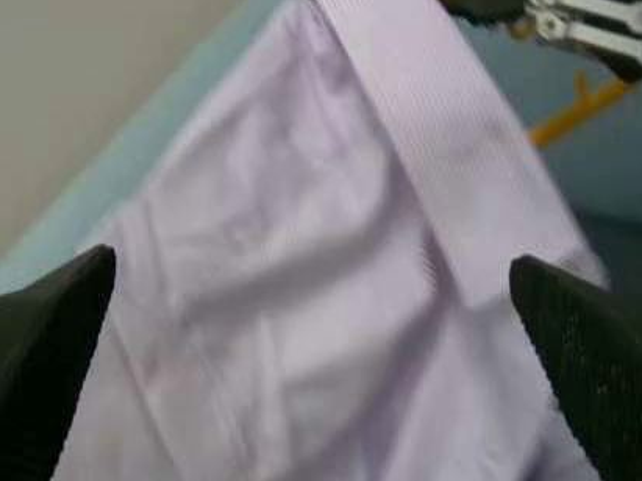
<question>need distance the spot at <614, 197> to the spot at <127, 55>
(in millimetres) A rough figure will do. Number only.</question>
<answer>634</answer>
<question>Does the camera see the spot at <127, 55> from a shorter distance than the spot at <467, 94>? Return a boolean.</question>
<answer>False</answer>
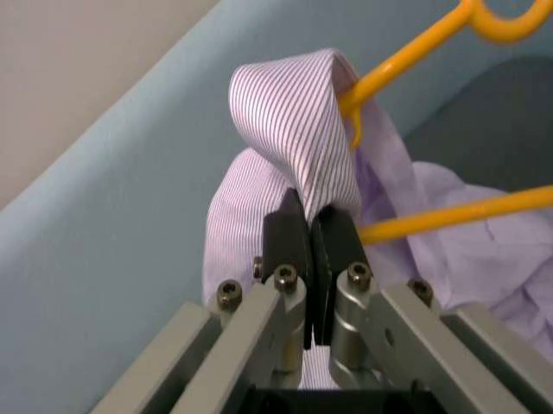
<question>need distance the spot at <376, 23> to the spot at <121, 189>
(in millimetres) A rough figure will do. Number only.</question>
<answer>527</answer>
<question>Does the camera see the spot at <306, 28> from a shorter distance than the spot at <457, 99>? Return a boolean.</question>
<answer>True</answer>
